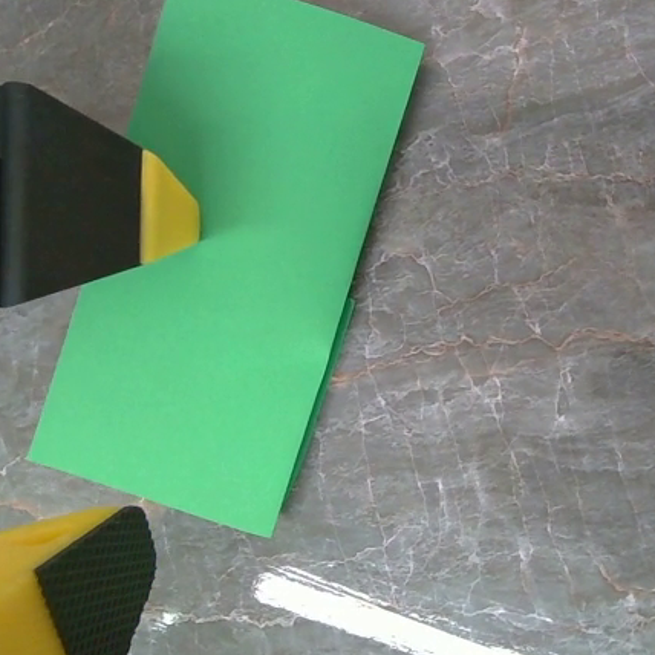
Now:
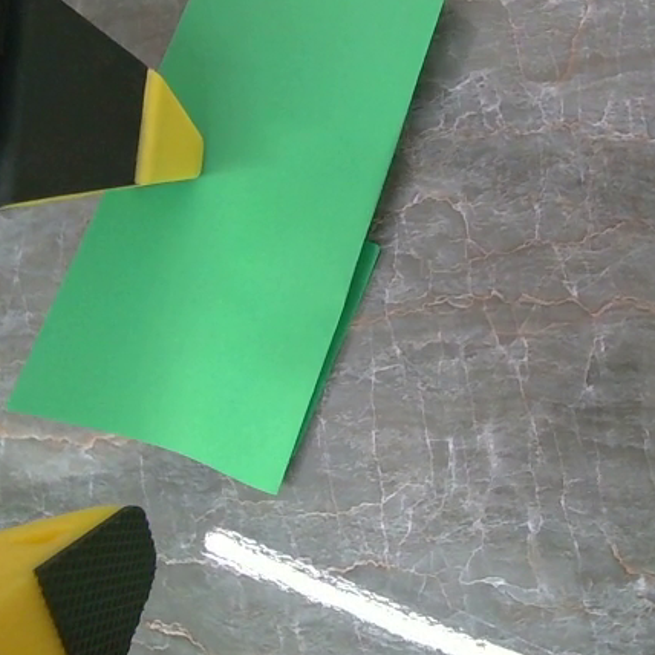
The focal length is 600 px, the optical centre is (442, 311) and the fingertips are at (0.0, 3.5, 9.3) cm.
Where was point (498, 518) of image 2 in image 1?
[491, 550]
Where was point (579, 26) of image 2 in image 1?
[513, 78]
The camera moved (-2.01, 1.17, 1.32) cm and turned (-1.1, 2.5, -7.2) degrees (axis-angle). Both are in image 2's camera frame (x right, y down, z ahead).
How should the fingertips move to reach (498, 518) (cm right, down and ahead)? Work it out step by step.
Match in image 1: (491, 550)
Lens distortion: small
With the camera's turn undone = (491, 550) rotated by (1.1, -2.5, 7.2) degrees = (435, 539)
Disparity in x = 435 - 498 = -63 px
Pixels from centre = 435 - 442 = -7 px
Depth = (focal length * move right - pixels from centre * move ahead) / disparity = (600 * (-2.01) - (-7) * 1.32) / (-63) = (-1206 - (-9.24)) / (-63) = -1196.76 / (-63) = 19.0 cm
Right of the camera = (x - centre x) * depth / focal length = (498 - 442) * 19.0 / 600 = 1.8 cm
Down from the camera = (y - centre y) * depth / focal length = (518 - 311) * 19.0 / 600 = 6.6 cm
Offset = (right, down, depth) - fingertips = (1.8, 6.6, 19.0) - (0.0, 3.5, 9.3) = (1.8, 3.1, 9.7) cm
If I closed now, would that point be between the fingertips? no
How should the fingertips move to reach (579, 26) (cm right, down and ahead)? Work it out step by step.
Match in image 1: (513, 78)
Lens distortion: small
With the camera's turn undone = (513, 78) rotated by (1.1, -2.5, 7.2) degrees = (516, 75)
Disparity in x = 516 - 579 = -63 px
Pixels from centre = 516 - 442 = 74 px
Depth = (focal length * move right - pixels from centre * move ahead) / disparity = (600 * (-2.01) - 74 * 1.32) / (-63) = (-1206 - 97.68) / (-63) = -1303.68 / (-63) = 20.7 cm
Right of the camera = (x - centre x) * depth / focal length = (579 - 442) * 20.7 / 600 = 4.7 cm
Down from the camera = (y - centre y) * depth / focal length = (26 - 311) * 20.7 / 600 = -9.8 cm
Offset = (right, down, depth) - fingertips = (4.7, -9.8, 20.7) - (0.0, 3.5, 9.3) = (4.7, -13.3, 11.4) cm
If I closed now, would that point be between the fingertips? no
